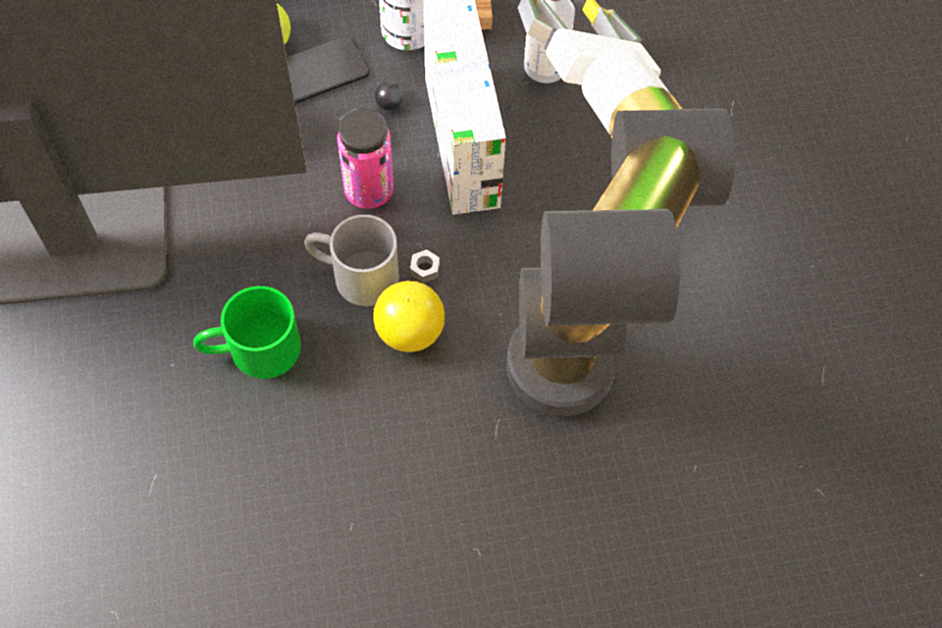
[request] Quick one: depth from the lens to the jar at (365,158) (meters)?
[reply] 1.43
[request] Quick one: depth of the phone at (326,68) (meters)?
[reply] 1.62
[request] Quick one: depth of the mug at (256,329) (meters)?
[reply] 1.45
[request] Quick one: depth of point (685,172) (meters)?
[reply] 1.15
